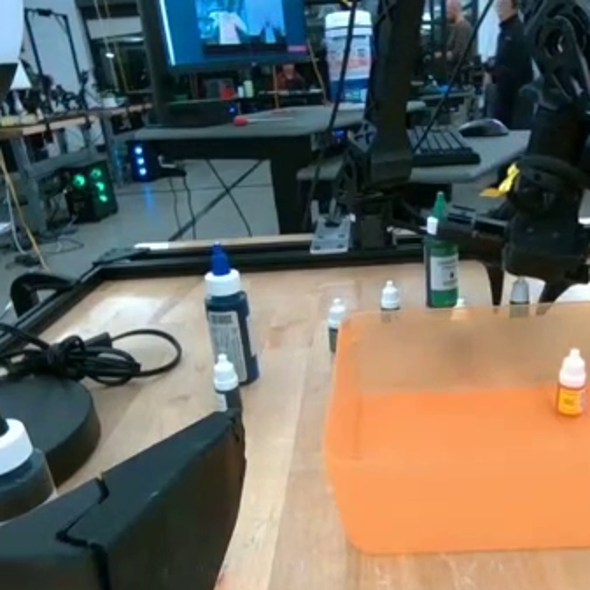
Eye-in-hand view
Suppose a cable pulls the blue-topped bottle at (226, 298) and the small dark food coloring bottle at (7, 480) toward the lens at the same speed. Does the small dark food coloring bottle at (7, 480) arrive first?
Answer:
Yes
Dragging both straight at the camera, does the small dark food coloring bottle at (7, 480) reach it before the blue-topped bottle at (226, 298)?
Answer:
Yes
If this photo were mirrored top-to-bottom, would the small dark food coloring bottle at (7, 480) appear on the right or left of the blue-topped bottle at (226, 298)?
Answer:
Left
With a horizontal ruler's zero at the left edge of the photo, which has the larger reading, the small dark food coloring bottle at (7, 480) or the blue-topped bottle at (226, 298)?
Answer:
The blue-topped bottle
